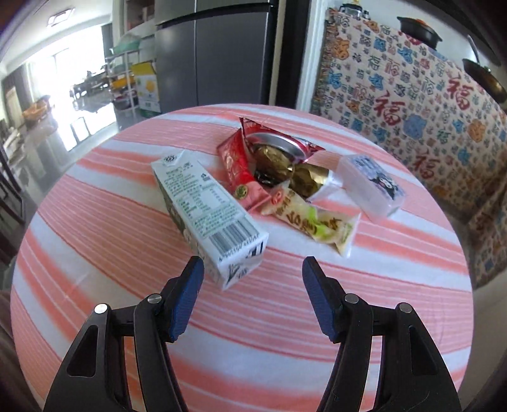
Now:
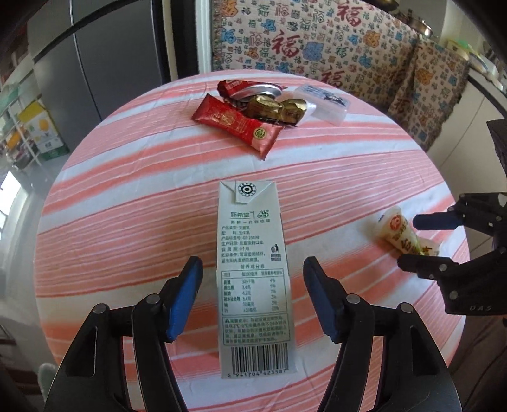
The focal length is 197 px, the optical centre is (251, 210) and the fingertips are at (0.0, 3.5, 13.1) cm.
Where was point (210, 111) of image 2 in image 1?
[227, 146]
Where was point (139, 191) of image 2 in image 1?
[124, 190]
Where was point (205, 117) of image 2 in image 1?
[223, 151]
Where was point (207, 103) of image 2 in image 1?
[233, 137]
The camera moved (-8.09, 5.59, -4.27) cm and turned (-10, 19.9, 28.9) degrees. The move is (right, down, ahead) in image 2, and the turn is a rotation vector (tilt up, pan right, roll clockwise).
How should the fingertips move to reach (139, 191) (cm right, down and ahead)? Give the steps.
In image 1: (124, 190)
Lens distortion: too large to triangulate
Depth by eye ≈ 17.1 cm
Right of the camera ≈ -11.1 cm
Down from the camera ≈ -1.8 cm
Offset = (right, down, depth) - fingertips = (-11.1, -1.8, 17.1) - (0.0, 3.5, 13.1) = (-11.1, -5.3, 4.0) cm
Between the fingers? no
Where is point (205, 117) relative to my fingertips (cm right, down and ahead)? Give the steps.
In image 1: (223, 151)
Lens distortion: significant, but it mostly cancels in the depth
Corrected for the turn = (223, 151) rotated by (10, -19.9, -28.9) degrees = (102, 146)
Parallax in x = 102 - 205 = -103 px
Pixels from centre = 102 - 251 = -149 px
Depth = (focal length * move right - pixels from centre * move ahead) / parallax = (197 * (-8.09) - (-149) * (-4.27)) / (-103) = (-1593.73 - 636.23) / (-103) = -2229.96 / (-103) = 21.7 cm
Right of the camera ≈ -5.7 cm
Down from the camera ≈ -11.3 cm
Offset = (right, down, depth) - fingertips = (-5.7, -11.3, 21.7) - (0.0, 3.5, 13.1) = (-5.7, -14.8, 8.6) cm
Between the fingers? no
